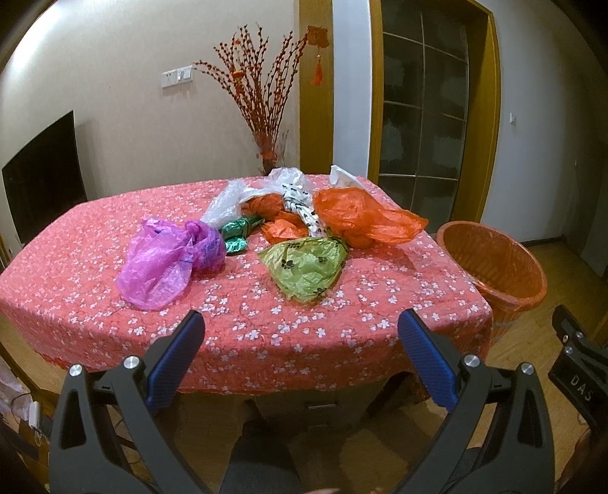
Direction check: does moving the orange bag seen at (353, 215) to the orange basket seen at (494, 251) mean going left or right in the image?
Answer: right
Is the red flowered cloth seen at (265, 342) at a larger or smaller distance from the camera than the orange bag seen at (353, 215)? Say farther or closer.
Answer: closer
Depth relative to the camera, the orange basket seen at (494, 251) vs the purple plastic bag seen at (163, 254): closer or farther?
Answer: farther
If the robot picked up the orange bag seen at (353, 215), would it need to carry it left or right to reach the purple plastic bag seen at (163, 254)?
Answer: left
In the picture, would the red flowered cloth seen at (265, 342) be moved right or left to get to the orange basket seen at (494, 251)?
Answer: right
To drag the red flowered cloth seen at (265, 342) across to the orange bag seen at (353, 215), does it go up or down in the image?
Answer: up
